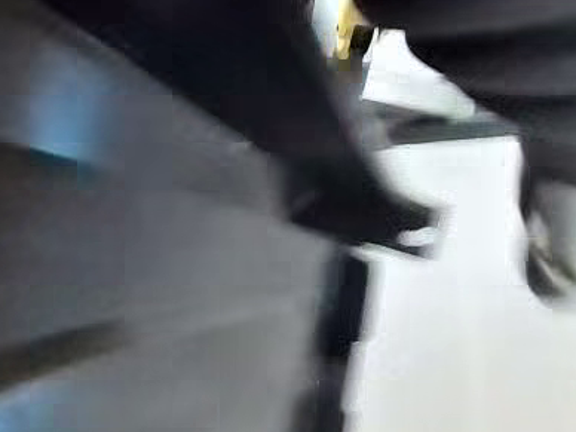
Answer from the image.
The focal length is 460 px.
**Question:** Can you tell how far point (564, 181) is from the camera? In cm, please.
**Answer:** Looks like 20.3 centimetres.

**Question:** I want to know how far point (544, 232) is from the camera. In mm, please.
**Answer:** 239 millimetres, roughly.

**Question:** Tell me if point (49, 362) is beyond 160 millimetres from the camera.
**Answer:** Nope.

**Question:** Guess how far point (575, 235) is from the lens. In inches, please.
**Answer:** Somewhere near 9.0 inches.

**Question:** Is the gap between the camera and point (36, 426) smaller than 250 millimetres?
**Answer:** Yep.

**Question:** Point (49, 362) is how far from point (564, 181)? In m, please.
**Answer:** Straight line: 0.199 metres.

